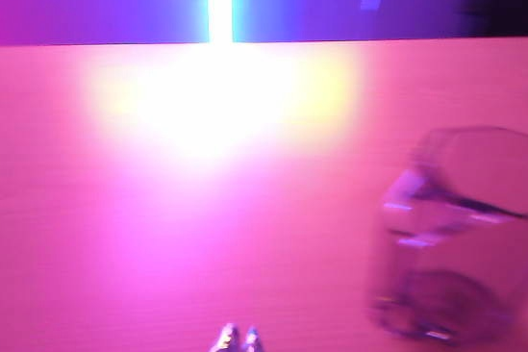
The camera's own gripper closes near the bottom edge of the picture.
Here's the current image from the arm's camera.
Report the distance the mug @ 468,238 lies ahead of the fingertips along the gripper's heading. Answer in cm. Approximately 9 centimetres
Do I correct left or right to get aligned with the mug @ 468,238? Right
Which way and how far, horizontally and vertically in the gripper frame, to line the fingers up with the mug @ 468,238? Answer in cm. Right 9 centimetres; down 4 centimetres
